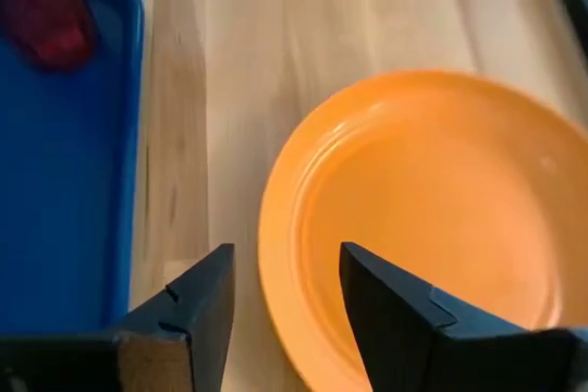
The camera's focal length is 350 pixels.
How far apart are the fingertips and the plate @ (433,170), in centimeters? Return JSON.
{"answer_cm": 19.7}
